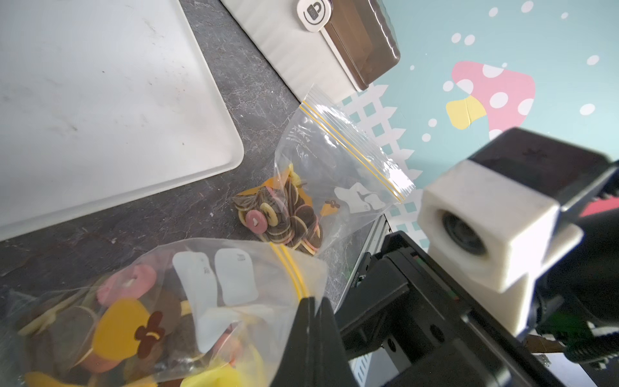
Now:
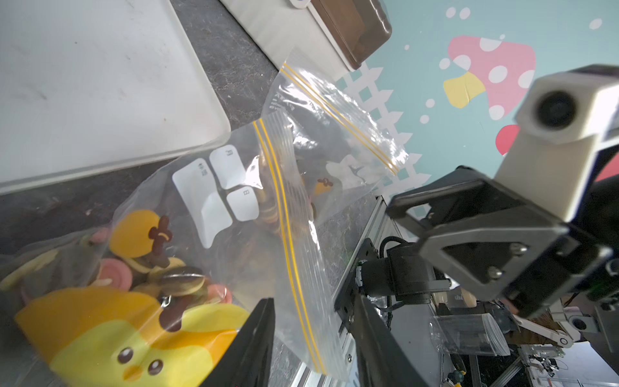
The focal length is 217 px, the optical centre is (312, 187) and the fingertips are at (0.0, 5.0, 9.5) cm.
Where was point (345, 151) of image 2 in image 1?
[354, 179]
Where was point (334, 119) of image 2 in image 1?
[346, 151]
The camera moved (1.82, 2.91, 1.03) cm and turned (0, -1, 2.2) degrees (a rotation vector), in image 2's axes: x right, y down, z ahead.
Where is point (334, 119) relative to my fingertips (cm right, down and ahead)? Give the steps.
Same point in image 1: (346, 151)
Lens distortion: small, but non-square pixels can throw off triangulation
Depth by eye ~ 23.6 cm
Right of the camera ~ 2.4 cm
Down from the camera ~ -7.0 cm
From the fingertips = (right, down, depth) - fingertips = (2.4, -7.0, 23.6) - (0.0, 5.0, 9.5) = (2.4, -12.0, 14.1) cm
Between the fingers? no
